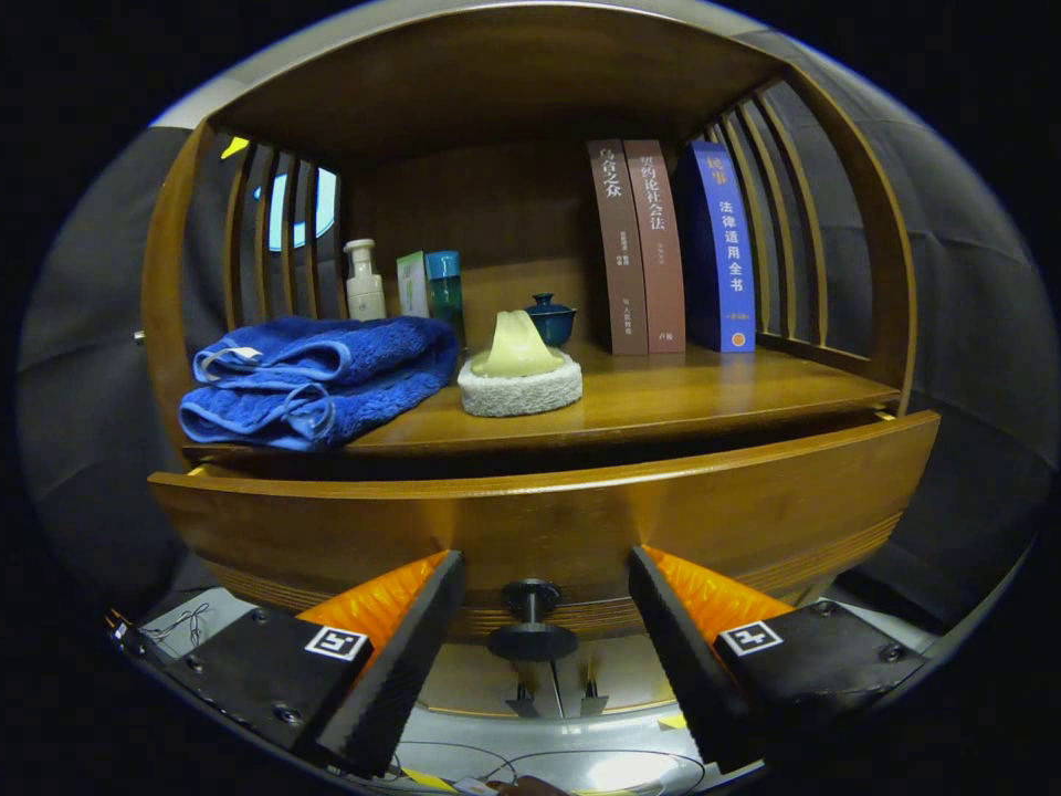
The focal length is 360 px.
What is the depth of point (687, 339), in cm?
38.8
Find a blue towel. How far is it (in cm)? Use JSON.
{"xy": [342, 374], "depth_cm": 17.3}
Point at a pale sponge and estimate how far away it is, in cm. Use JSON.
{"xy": [499, 396], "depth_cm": 18.7}
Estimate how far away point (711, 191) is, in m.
0.254
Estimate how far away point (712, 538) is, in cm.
13.1
